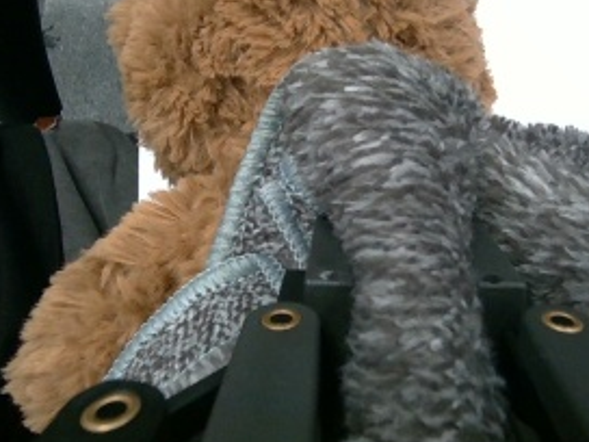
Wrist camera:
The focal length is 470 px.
<question>Work out whether the bear @ (299, 24) or the grey garment @ (408, 167) is the more distant one.</question>
<answer>The bear.</answer>
<question>How much farther from the viewer is point (27, 232) than point (319, 308), in metres?</question>
<answer>Around 0.240 m.</answer>
<question>Tell me if point (338, 124) is beyond 0.2 m from the camera. True or false?</question>
<answer>False.</answer>
